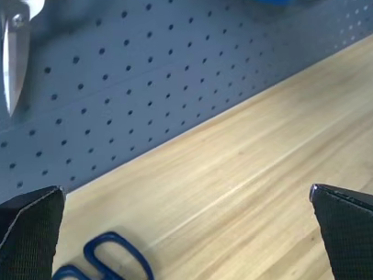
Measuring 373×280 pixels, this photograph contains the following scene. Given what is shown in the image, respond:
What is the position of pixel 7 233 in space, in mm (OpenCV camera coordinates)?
(-35, 18, 66)

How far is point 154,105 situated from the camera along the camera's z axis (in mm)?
369

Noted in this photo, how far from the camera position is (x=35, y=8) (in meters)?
0.216

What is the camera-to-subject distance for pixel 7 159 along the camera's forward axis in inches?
11.23

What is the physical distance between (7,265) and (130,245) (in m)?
0.251

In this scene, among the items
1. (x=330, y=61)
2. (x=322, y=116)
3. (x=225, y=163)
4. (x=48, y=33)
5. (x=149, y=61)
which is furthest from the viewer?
(x=330, y=61)

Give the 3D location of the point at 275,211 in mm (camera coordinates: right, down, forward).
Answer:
(85, 70, 352)

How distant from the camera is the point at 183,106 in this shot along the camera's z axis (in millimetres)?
399

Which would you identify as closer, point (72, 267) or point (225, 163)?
point (72, 267)

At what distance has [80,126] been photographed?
0.318 metres

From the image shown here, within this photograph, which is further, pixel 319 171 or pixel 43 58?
pixel 319 171

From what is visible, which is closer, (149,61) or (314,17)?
(149,61)

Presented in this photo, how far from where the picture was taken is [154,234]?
32.0 centimetres

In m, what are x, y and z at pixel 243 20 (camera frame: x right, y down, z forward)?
(0.059, -0.124, 0.391)

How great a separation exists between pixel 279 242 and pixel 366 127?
216 millimetres

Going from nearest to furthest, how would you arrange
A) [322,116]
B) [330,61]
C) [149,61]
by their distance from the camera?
[149,61]
[322,116]
[330,61]

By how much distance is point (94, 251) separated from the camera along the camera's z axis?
0.301m

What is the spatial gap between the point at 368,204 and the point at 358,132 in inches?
15.95

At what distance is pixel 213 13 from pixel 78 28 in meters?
0.143

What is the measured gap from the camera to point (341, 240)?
0.090m

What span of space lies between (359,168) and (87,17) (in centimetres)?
31.9

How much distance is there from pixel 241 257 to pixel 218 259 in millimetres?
21

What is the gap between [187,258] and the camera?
0.306 metres
